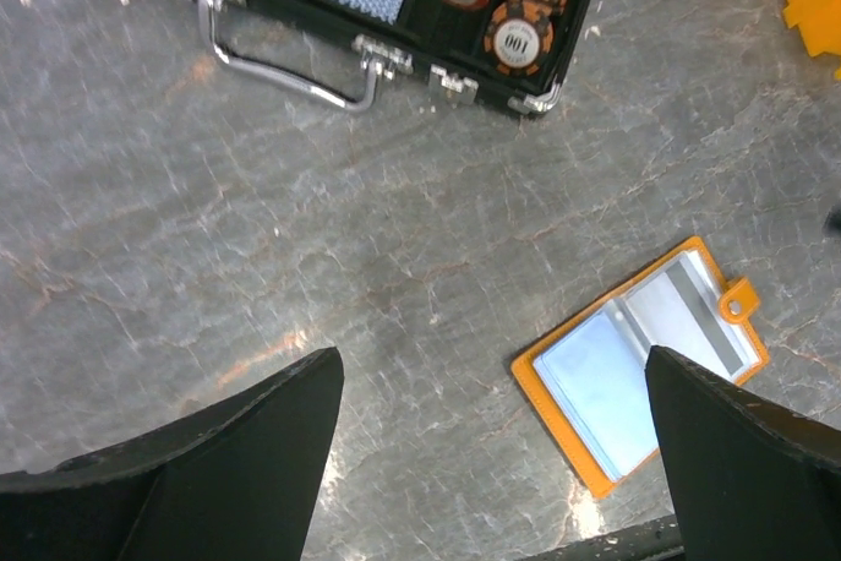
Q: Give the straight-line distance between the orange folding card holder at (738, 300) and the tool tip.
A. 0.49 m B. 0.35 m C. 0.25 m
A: C. 0.25 m
